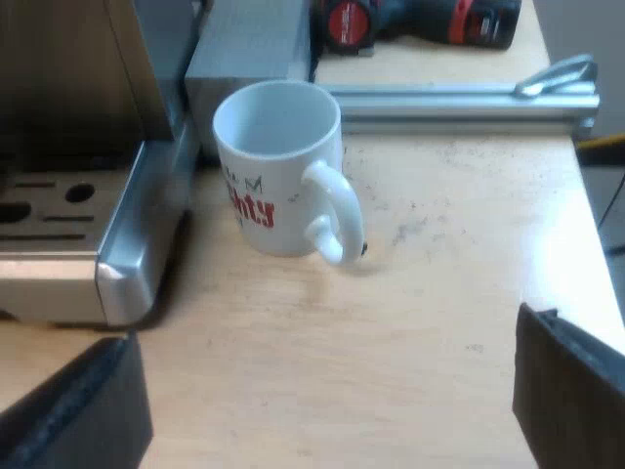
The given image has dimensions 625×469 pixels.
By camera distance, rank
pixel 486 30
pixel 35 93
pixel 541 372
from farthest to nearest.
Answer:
pixel 486 30 → pixel 35 93 → pixel 541 372

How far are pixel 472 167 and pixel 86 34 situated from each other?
0.959 ft

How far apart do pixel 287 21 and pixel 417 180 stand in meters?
0.17

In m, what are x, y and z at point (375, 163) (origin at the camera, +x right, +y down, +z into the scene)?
(0.044, -0.066, 0.485)

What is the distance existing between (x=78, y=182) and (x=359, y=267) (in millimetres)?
199

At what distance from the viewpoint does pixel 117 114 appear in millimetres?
423

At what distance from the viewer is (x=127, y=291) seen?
36.4cm

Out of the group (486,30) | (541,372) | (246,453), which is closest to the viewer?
(541,372)

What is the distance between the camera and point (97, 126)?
0.43 metres

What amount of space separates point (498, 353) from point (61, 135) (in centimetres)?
33.9

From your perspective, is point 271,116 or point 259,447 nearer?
point 259,447

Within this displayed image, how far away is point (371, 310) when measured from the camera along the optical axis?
389mm

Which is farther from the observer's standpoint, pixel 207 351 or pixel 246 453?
pixel 207 351

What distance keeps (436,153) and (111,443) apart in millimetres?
432

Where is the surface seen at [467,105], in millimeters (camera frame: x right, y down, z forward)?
(119, -114, 488)

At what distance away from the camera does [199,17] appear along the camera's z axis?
50.9 cm

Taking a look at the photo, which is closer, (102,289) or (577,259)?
(102,289)

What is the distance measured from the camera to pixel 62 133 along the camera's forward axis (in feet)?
1.44

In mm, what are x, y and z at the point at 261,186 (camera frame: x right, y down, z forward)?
(-37, -36, 368)

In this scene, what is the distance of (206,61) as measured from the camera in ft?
1.51

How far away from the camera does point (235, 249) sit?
43.2 cm

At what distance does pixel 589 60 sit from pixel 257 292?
328 millimetres

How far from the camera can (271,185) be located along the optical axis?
0.37 meters
